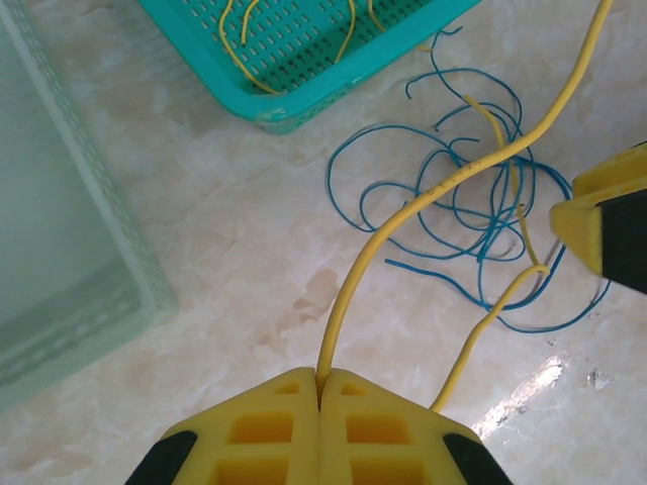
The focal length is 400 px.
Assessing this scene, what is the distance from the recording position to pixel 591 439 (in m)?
0.281

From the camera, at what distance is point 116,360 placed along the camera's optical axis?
281 mm

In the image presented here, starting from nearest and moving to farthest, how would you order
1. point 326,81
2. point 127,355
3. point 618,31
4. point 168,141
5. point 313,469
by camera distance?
point 313,469 < point 326,81 < point 127,355 < point 168,141 < point 618,31

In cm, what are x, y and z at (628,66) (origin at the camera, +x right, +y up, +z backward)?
(27.2, 15.7, -34.4)

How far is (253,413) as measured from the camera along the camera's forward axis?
2.82 inches

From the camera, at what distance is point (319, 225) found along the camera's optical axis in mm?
306

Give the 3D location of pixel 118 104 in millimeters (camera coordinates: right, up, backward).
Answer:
(-160, 115, -320)

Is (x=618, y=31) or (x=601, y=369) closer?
(x=601, y=369)

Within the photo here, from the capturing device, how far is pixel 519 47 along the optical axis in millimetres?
344

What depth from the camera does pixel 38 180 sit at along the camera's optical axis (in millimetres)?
302

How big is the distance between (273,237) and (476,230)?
15.8 cm

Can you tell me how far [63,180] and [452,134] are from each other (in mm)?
310

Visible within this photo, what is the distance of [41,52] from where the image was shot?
303 millimetres

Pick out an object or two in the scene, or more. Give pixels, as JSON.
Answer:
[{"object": "yellow cable", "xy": [349, 293]}]

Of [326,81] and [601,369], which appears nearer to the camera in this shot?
[326,81]

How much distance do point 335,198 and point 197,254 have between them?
0.370 feet

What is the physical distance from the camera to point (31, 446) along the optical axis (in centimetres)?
26.8

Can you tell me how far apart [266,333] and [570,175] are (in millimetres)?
274
